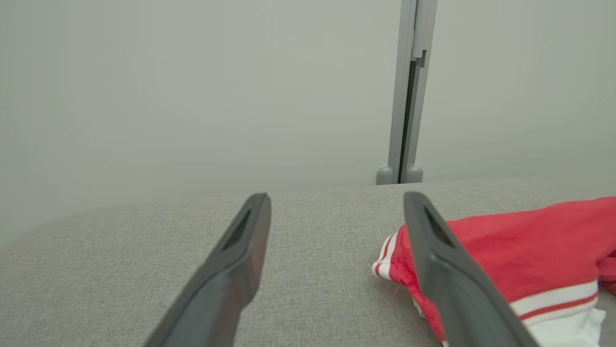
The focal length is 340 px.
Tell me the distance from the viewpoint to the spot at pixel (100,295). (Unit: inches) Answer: 11.9 inches
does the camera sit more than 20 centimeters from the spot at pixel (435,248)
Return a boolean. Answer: false
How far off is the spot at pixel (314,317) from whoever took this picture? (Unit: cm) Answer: 25.8 centimeters
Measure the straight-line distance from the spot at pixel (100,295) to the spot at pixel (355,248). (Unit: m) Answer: 0.231 meters
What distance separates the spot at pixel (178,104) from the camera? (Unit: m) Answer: 0.721 meters
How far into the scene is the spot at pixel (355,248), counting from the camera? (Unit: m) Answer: 0.329 meters
